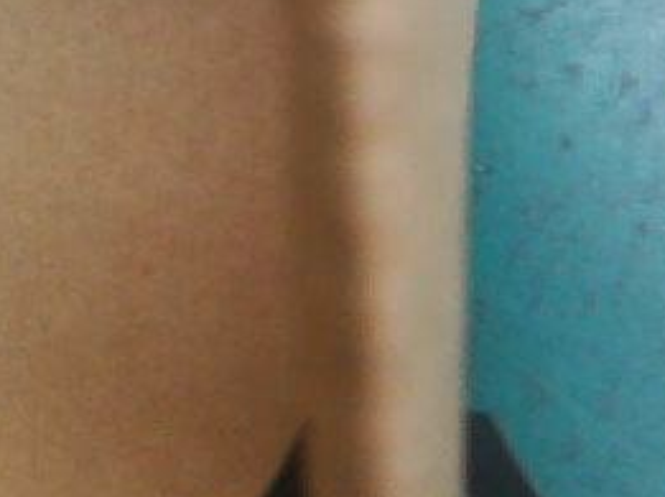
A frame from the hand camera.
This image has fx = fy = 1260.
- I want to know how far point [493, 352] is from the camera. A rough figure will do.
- About 21 cm from the camera.
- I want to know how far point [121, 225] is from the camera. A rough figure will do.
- About 15 cm from the camera.
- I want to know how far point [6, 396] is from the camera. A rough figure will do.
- About 16 cm from the camera.
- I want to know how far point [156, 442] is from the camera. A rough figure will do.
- About 16 cm from the camera.
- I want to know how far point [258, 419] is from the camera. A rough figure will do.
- About 16 cm from the camera.
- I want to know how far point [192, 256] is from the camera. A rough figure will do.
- About 15 cm from the camera.
